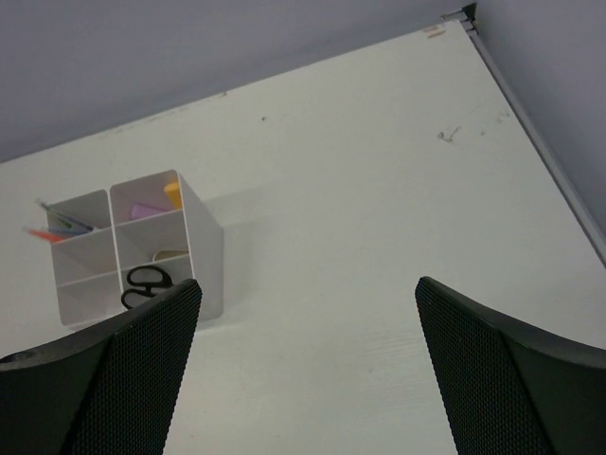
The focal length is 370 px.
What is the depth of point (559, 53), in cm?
45.0
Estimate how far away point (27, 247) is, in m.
0.648
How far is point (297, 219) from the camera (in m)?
0.526
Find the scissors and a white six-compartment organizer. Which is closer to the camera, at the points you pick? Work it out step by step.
Scissors: at (152, 277), depth ≈ 45.0 cm
White six-compartment organizer: at (93, 261), depth ≈ 51.2 cm
Comparison: 45.0 < 51.2
Answer: scissors
